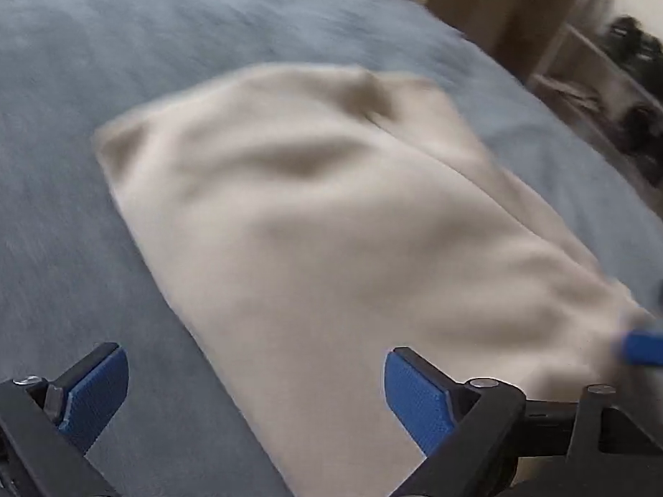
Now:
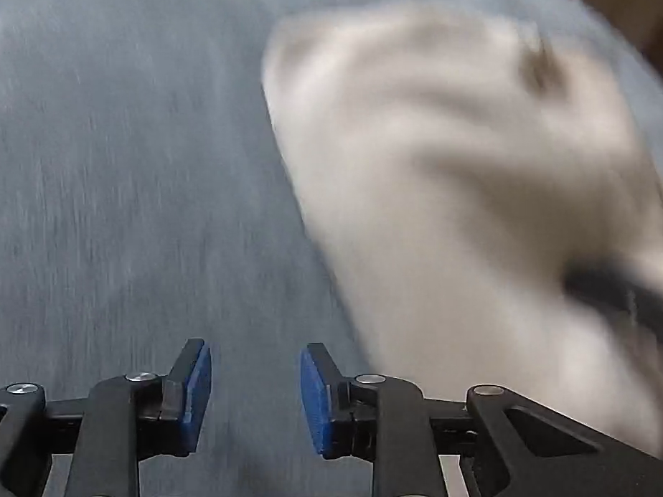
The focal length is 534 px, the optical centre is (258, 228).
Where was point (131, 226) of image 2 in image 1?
[4, 330]
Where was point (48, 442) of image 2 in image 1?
on the gripper
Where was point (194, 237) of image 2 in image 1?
[64, 331]
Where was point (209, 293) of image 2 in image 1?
hidden
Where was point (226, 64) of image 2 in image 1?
[74, 143]
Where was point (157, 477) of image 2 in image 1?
out of view
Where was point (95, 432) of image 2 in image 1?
on the gripper
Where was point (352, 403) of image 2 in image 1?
on the gripper
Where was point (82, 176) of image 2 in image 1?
out of view
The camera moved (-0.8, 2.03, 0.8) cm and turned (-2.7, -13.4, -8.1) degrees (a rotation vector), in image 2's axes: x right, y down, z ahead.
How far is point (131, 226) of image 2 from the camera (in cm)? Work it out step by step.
Match in image 1: (4, 330)
Lens distortion: too large to triangulate
Depth by eye ≈ 20.5 cm
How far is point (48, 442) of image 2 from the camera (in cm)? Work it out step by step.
Match in image 1: it moves with the camera, so can't triangulate
Depth by eye ≈ 8.7 cm
